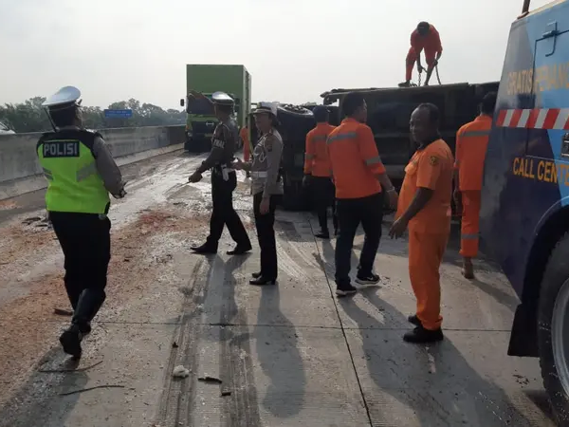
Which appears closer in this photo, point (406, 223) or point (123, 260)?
point (406, 223)

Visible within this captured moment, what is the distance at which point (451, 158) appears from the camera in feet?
14.5

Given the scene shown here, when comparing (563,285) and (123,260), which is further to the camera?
(123,260)

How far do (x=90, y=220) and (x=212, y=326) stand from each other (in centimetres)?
144

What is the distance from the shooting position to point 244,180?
15.0 meters

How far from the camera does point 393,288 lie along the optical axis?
6052mm

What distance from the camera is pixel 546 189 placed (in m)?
3.30

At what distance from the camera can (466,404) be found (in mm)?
3663

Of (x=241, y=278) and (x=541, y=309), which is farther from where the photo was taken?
(x=241, y=278)

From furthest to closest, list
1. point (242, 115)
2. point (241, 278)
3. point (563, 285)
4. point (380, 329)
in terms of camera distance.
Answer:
1. point (242, 115)
2. point (241, 278)
3. point (380, 329)
4. point (563, 285)

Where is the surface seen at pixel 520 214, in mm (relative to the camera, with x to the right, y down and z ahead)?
(1476, 9, 3648)

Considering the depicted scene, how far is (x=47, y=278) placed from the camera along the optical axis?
5976 millimetres

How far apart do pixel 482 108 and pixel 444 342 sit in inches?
103

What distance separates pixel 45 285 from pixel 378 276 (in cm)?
361

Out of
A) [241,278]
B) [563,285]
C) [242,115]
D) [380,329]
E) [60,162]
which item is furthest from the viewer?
[242,115]

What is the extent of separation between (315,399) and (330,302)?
1944 millimetres

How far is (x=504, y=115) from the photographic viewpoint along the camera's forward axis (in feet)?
13.0

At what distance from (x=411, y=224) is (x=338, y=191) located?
1306mm

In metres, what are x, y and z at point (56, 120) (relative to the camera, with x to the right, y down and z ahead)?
(-1.68, -0.68, 4.06)

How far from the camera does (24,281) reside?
5854mm

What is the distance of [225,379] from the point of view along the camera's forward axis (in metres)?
3.90

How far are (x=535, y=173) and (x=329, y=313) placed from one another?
7.83 feet

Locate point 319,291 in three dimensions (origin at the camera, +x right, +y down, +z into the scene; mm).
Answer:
(355, 810, 5877)
